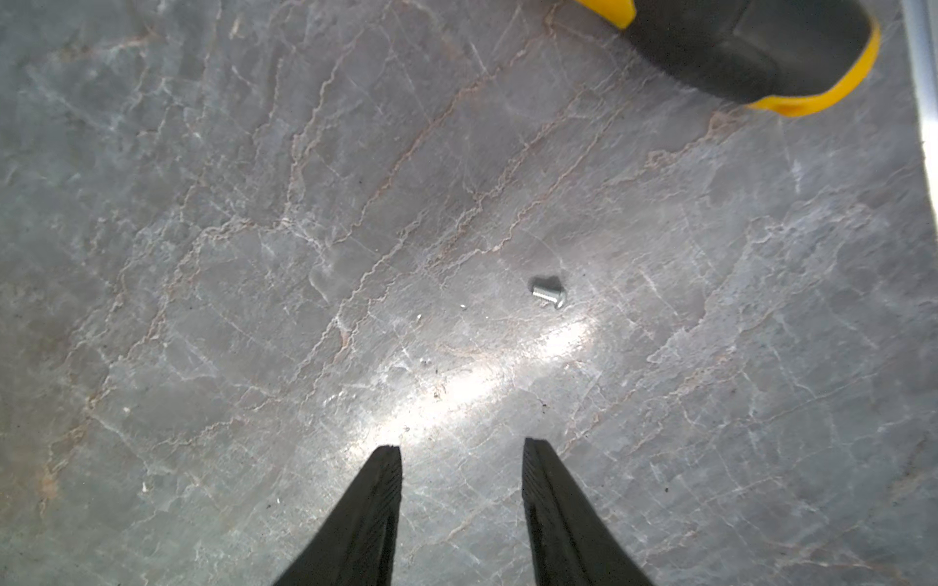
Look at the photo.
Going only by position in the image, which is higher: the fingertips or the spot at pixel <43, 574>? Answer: The fingertips.
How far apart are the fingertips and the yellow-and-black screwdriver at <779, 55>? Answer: Roughly 13.8cm.
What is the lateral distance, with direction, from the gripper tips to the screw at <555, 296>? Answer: 3.8cm to the right.
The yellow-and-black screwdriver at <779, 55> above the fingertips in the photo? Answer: Yes.
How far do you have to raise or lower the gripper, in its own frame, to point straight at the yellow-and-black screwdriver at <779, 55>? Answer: 10.0cm up.
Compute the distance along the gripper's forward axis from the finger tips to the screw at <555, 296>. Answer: Roughly 5.9cm.
